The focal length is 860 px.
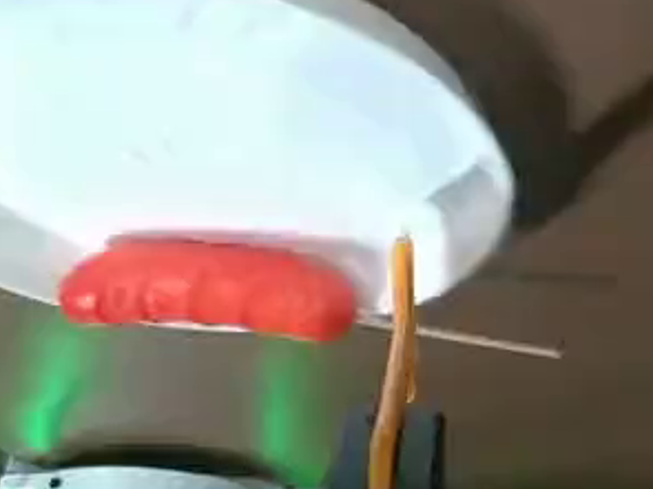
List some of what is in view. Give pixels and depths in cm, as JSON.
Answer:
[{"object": "sausage", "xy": [209, 288], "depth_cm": 28.9}, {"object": "brush", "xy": [392, 357], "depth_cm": 16.9}]

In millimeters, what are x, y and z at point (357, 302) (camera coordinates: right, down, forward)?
(12, 19, 302)

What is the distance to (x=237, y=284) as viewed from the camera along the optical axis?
0.947 ft

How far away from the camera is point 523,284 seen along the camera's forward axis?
0.319 metres

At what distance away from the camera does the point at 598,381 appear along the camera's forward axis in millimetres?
406

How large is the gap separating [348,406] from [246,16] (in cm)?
29.7

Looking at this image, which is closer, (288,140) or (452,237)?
(288,140)

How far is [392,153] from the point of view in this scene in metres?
0.239

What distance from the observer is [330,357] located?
1.307ft

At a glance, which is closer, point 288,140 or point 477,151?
point 477,151

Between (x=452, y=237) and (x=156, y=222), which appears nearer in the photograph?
(x=452, y=237)

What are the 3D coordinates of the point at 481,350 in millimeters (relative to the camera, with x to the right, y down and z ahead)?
(69, 47, 381)

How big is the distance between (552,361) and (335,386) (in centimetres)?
10.8

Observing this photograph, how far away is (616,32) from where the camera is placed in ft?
0.637

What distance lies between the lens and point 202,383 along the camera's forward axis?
0.438 metres

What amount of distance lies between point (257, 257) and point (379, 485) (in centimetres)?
17.2

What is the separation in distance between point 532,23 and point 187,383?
29.5cm

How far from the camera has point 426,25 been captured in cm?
19.9
